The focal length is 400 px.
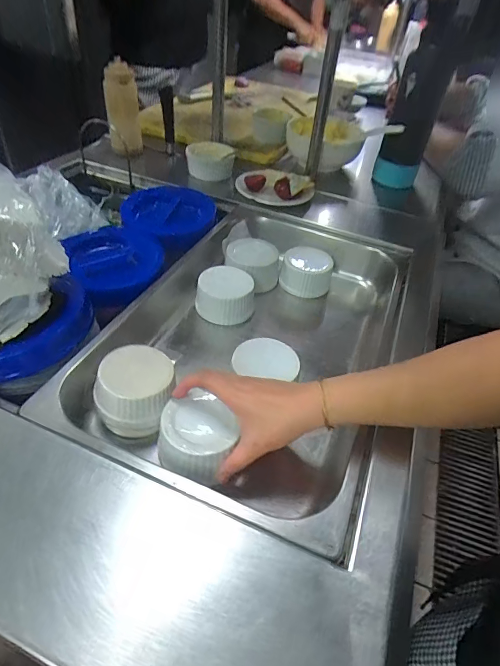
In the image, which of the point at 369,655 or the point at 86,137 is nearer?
the point at 369,655

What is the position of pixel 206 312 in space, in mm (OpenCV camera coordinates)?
(-64, -29, 582)

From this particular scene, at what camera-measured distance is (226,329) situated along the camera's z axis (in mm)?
579

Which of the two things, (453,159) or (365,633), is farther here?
(453,159)

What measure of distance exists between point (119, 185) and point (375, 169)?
1.649 ft

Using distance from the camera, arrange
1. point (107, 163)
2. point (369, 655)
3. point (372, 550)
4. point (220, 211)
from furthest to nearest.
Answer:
1. point (107, 163)
2. point (220, 211)
3. point (372, 550)
4. point (369, 655)

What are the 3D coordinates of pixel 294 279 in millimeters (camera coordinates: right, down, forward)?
(71, -85, 636)

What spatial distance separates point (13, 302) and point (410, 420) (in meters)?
0.392

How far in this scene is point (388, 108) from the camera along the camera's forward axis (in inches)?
41.95

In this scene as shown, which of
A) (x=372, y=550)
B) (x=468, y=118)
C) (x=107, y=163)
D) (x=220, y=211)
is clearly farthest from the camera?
(x=468, y=118)

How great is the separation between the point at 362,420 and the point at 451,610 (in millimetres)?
198

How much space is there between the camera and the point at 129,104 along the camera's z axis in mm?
783

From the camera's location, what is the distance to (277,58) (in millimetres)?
1632

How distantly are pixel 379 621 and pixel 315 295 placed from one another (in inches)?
17.81

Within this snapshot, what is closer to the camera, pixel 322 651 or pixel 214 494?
pixel 322 651

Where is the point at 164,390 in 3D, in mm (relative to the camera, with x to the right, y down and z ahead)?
(-89, 60, 413)

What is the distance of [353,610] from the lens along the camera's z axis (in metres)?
0.278

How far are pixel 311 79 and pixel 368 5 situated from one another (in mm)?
349

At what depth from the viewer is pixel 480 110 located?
1.245m

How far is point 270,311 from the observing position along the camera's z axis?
0.610 metres

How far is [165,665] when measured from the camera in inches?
9.82

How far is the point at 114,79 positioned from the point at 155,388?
0.659 metres

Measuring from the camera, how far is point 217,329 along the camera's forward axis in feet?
1.910
